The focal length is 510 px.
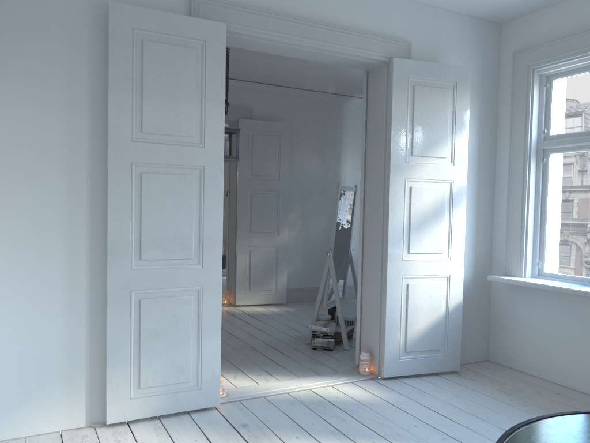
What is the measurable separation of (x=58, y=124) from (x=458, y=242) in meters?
2.86

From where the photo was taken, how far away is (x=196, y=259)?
306cm

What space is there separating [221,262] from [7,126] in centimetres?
136

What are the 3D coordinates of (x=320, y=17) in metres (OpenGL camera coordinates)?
(0.17, 1.44, -3.44)

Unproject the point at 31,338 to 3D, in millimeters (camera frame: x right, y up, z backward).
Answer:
(-1406, -575, -2724)

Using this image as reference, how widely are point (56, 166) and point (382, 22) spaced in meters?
2.42

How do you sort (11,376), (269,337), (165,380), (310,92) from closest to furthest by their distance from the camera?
(11,376)
(165,380)
(269,337)
(310,92)

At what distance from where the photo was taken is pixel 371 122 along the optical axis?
12.8 ft

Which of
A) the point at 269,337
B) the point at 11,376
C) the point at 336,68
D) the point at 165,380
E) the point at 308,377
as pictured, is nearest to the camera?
the point at 11,376

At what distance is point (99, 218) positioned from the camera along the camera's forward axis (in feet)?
9.36

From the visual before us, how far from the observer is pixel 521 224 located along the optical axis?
157 inches

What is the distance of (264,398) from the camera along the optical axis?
3.35 metres

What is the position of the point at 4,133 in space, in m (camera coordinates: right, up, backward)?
(-1.49, 0.50, -2.62)

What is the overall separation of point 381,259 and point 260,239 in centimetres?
291

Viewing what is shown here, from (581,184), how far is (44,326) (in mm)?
3653

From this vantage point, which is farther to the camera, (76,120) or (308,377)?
(308,377)

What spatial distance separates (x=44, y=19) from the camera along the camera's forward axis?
2681 mm

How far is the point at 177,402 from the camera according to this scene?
3.04 meters

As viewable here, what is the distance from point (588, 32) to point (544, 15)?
0.47 m

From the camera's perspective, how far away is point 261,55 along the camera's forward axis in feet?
17.2

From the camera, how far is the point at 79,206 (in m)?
2.80

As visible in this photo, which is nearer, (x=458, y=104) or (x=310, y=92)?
(x=458, y=104)

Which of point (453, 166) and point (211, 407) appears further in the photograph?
point (453, 166)
